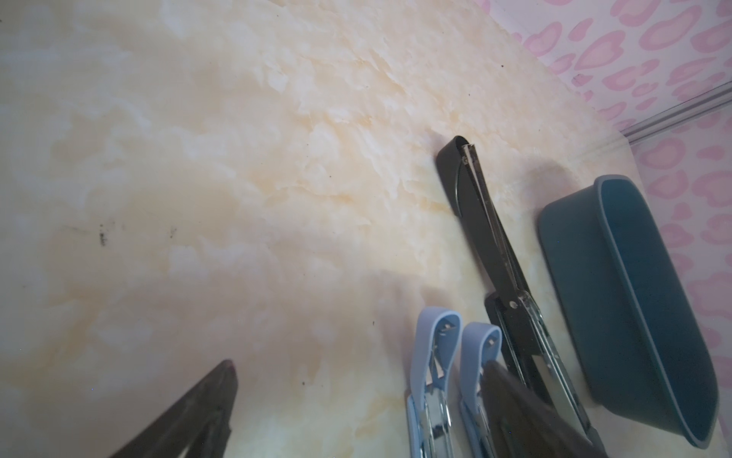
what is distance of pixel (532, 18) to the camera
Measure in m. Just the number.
0.444
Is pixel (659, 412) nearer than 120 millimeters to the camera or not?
No.
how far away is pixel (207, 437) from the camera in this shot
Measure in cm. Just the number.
8.1
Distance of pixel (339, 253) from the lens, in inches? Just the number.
6.8
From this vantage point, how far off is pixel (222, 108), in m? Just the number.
0.160
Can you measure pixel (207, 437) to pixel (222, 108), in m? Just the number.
0.158
